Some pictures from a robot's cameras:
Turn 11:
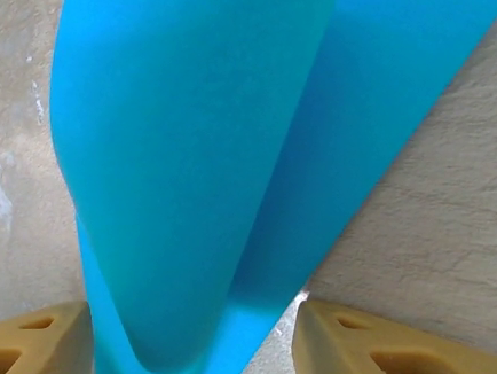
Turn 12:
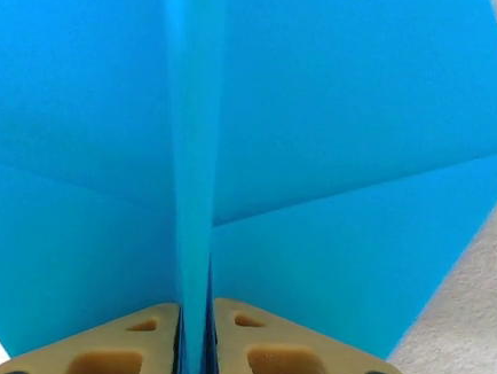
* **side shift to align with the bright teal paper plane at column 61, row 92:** Left 1.1 inches
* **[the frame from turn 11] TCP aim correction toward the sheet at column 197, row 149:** Left 0.0 inches and up 1.6 inches
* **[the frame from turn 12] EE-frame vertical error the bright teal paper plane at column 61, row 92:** Up 1.7 inches
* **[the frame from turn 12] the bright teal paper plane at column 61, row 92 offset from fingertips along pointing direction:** 0.7 inches
